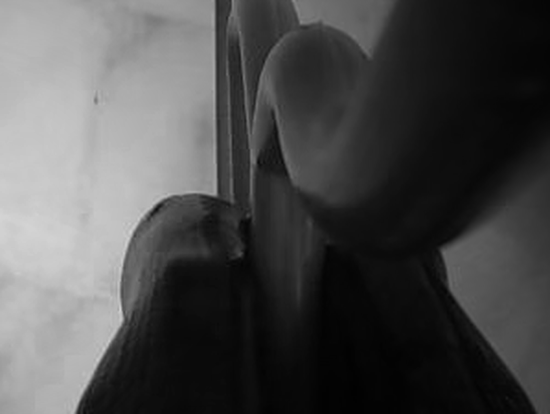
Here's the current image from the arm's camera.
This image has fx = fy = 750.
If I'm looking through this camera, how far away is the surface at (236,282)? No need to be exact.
72 mm or so.
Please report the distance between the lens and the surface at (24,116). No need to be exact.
I'd estimate 638 mm.
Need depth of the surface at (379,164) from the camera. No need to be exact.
The depth is 84 mm.
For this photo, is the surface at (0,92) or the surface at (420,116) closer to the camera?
The surface at (420,116) sits closer.
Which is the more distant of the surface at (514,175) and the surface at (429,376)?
The surface at (514,175) is deeper.
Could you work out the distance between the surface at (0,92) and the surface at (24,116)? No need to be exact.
Roughly 29 mm in a straight line.
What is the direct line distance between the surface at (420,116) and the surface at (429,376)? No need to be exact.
31 mm
